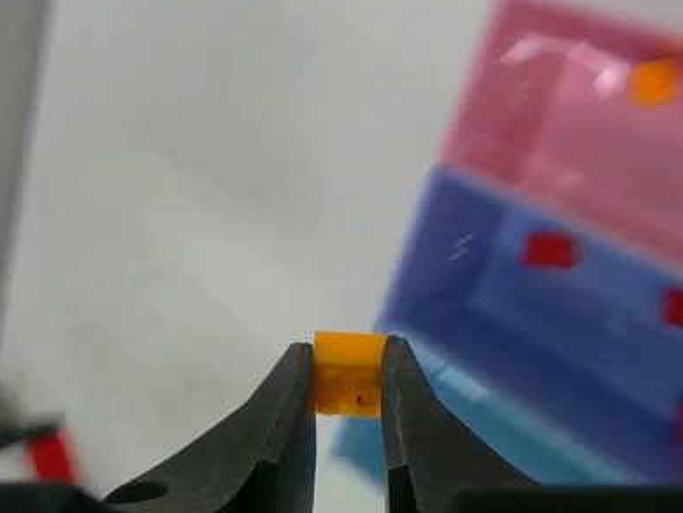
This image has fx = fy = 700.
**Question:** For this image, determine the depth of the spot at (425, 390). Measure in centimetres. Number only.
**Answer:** 11.0

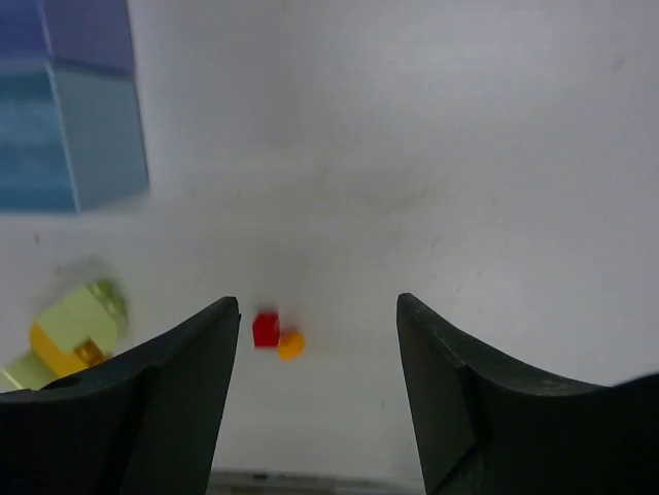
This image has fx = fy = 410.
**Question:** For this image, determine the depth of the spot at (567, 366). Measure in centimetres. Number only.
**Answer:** 29.0

